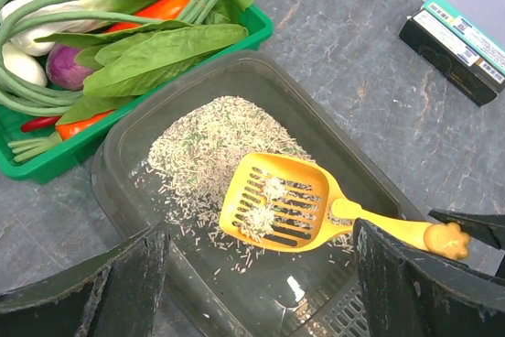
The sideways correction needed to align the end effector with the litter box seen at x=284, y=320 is 2.5 centimetres to the right.
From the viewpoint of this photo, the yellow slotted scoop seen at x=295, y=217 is 36.8 centimetres away.
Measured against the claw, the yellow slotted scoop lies right.
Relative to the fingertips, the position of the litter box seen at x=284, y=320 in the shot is lower.
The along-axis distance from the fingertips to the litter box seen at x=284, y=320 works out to 6.2 centimetres.
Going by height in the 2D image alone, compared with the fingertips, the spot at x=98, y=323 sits lower.
